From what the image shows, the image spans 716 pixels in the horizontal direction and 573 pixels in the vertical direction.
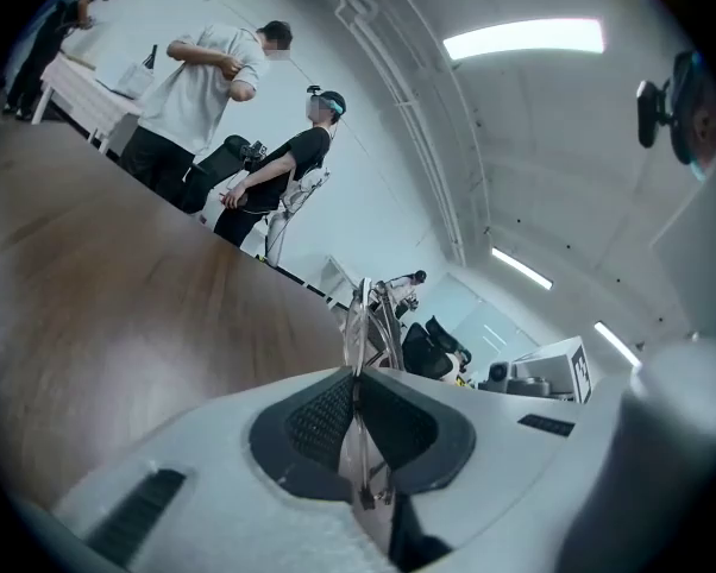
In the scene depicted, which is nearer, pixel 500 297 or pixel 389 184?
pixel 389 184

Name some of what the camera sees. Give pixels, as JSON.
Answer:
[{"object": "glasses", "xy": [363, 315]}]

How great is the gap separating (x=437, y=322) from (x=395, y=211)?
2142mm

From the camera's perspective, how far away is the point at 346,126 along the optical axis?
69.07 inches

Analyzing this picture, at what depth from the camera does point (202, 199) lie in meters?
1.030

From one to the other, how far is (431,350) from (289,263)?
205.8 cm

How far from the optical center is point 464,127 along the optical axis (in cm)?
187.8

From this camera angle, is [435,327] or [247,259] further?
[435,327]

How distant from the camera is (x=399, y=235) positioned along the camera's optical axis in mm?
3162

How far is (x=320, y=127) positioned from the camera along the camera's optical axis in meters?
0.827

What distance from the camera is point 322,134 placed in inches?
32.90

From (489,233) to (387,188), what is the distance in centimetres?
189.1

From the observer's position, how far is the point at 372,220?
272.6cm

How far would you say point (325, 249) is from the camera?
2.589 metres

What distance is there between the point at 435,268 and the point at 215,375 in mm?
4666

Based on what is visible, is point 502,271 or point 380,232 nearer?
point 380,232

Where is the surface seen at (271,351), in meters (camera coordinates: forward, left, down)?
(0.336, 0.174, 0.134)

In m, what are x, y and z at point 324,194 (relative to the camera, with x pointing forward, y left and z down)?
(2.136, 0.436, -1.191)
